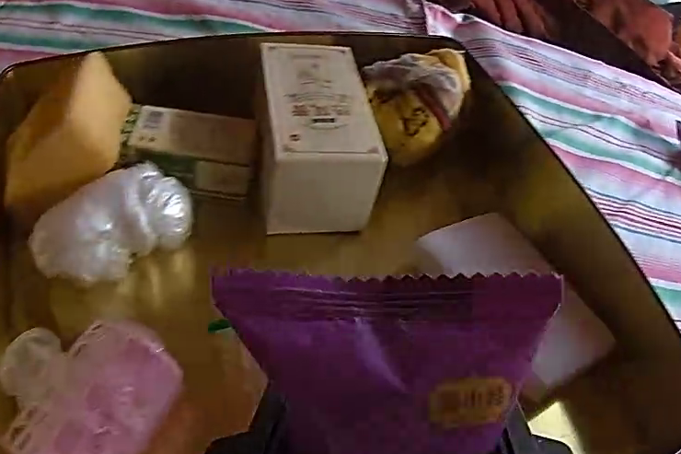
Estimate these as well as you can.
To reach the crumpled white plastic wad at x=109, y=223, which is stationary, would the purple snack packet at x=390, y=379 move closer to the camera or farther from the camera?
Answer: farther
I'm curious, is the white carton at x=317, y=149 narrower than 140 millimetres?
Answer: yes
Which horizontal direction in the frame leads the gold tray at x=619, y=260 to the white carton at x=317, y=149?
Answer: left
